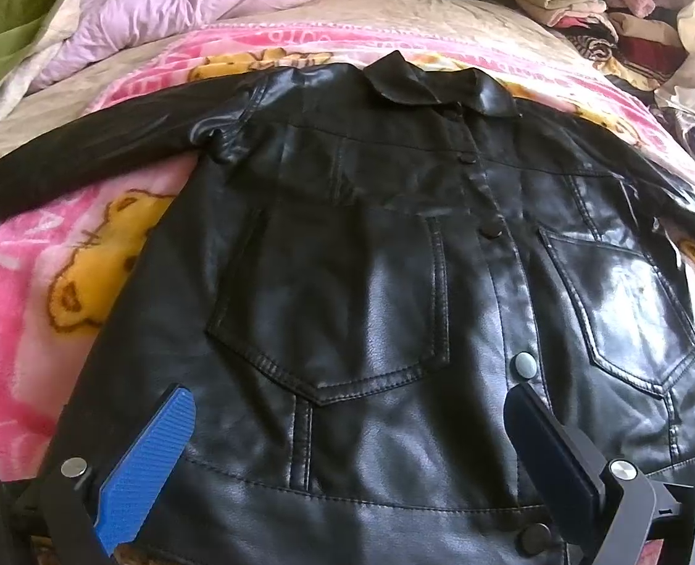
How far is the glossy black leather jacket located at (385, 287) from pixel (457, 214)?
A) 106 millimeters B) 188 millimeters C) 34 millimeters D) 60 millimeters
A)
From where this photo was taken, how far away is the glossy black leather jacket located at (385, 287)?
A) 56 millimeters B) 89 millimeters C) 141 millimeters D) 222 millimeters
D)
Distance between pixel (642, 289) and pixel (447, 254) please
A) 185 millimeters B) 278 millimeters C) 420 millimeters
A)
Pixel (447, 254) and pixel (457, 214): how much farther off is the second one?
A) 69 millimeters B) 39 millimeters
B)
